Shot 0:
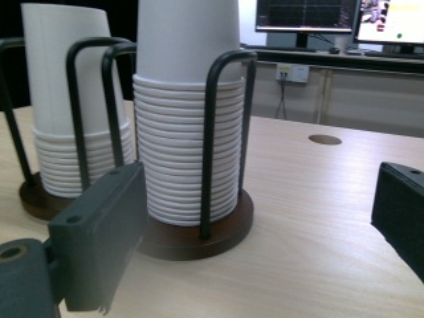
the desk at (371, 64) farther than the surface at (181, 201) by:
87.4 cm
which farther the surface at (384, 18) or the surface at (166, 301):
The surface at (384, 18)
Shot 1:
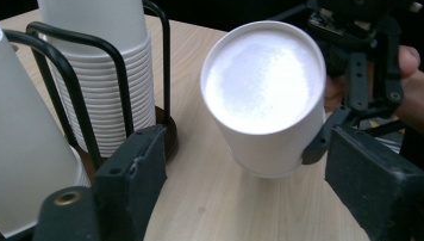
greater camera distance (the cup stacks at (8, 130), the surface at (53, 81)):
The surface at (53, 81)
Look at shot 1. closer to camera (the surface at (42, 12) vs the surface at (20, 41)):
The surface at (20, 41)
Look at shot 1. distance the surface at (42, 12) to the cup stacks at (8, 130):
9.0 cm
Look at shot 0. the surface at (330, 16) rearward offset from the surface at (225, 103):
151.2 cm
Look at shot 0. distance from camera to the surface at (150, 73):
17.4 cm
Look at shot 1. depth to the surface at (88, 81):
18.5 cm
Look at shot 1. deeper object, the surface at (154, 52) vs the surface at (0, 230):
The surface at (154, 52)
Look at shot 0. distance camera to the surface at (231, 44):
17.5 cm
